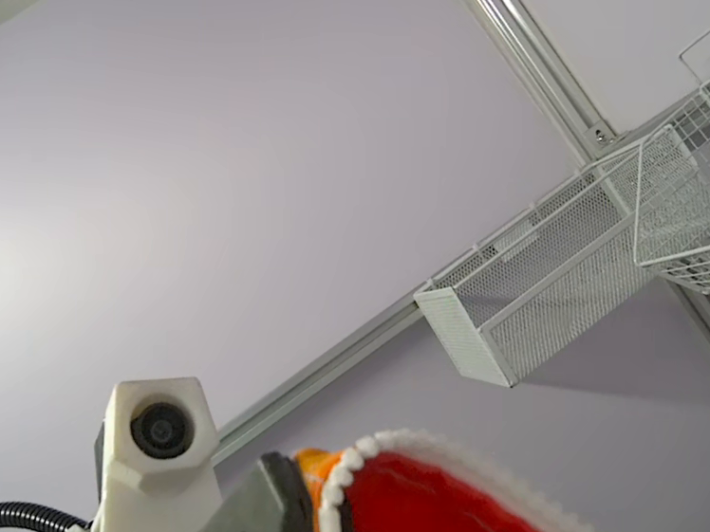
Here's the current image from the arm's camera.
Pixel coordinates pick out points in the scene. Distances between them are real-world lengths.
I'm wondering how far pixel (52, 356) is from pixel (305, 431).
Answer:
Approximately 29.7 centimeters.
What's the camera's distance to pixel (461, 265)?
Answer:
Somewhere near 74.4 centimeters.
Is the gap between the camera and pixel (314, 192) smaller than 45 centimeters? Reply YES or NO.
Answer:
NO.
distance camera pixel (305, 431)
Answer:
Around 71.6 centimeters.
